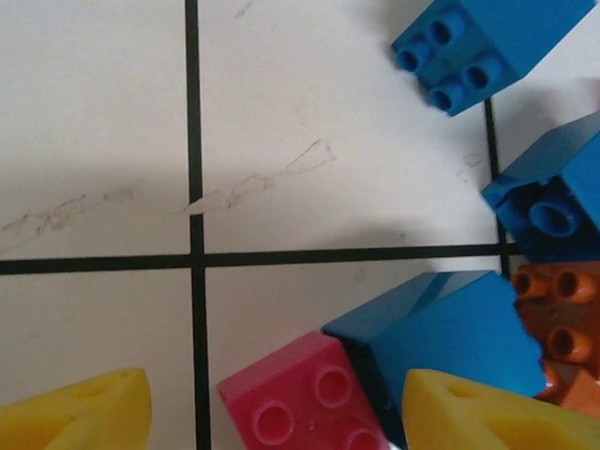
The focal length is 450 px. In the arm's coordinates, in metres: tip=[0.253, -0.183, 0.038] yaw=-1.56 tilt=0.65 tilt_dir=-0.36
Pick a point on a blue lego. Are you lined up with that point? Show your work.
Blue lego: at (512, 6)
Spot straight below the gripper: (263, 381)
Gap right in the image ≈ 0.066 m
Gap up in the image ≈ 0.096 m
Image right, in the arm's axes = (cos(yaw), sin(yaw)) = (cos(-1.56), sin(-1.56)) = (0.011, -1.000)
Image up, in the arm's axes = (-sin(yaw), cos(yaw)) = (1.000, 0.011)
Move = gap right × image right + gap up × image up = 0.066 × (0.011, -1.000) + 0.096 × (1.000, 0.011) = (0.097, -0.065) m
New position = tip + move = (0.253, -0.183) + (0.097, -0.065) = (0.350, -0.248) m
Length of the move = √(0.097² + (-0.065)²) = 0.117 m
Lined up (within 0.02 m)? 0.117 ≥ 0.02, so no
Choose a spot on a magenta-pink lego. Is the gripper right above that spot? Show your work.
Magenta-pink lego: at (299, 408)
Spot straight below the gripper: (263, 381)
Gap right in the image ≈ 0.008 m
Gap up in the image ≈ -0.006 m
Image right, in the arm's axes = (cos(yaw), sin(yaw)) = (cos(-1.56), sin(-1.56)) = (0.011, -1.000)
Image up, in the arm's axes = (-sin(yaw), cos(yaw)) = (1.000, 0.011)
Move = gap right × image right + gap up × image up = 0.008 × (0.011, -1.000) + (-0.006) × (1.000, 0.011) = (-0.006, -0.008) m
New position = tip + move = (0.253, -0.183) + (-0.006, -0.008) = (0.247, -0.191) m
Length of the move = √((-0.006)² + (-0.008)²) = 0.010 m
Lined up (within 0.02 m)? 0.010 < 0.02, so yes
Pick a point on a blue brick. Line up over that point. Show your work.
Blue brick: at (447, 321)
Spot straight below the gripper: (263, 381)
Gap right in the image ≈ 0.041 m
Gap up in the image ≈ 0.014 m
Image right, in the arm's axes = (cos(yaw), sin(yaw)) = (cos(-1.56), sin(-1.56)) = (0.011, -1.000)
Image up, in the arm's axes = (-sin(yaw), cos(yaw)) = (1.000, 0.011)
Move = gap right × image right + gap up × image up = 0.041 × (0.011, -1.000) + 0.014 × (1.000, 0.011) = (0.014, -0.041) m
New position = tip + move = (0.253, -0.183) + (0.014, -0.041) = (0.267, -0.224) m
Length of the move = √(0.014² + (-0.041)²) = 0.043 m
Lined up already (within 0.02 m)? 0.043 ≥ 0.02, so no
